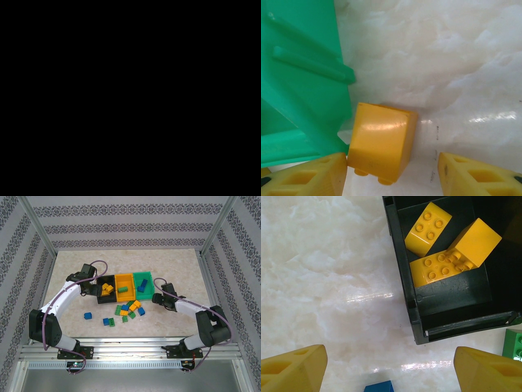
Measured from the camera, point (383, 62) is 0.126 metres away.
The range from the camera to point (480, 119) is 0.103 metres.
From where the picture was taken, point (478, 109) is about 0.104 metres away.
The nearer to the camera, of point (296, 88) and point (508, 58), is point (296, 88).
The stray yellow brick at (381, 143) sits 0.088 metres from the camera.
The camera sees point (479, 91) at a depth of 0.105 metres.
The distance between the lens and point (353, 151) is 0.093 metres.
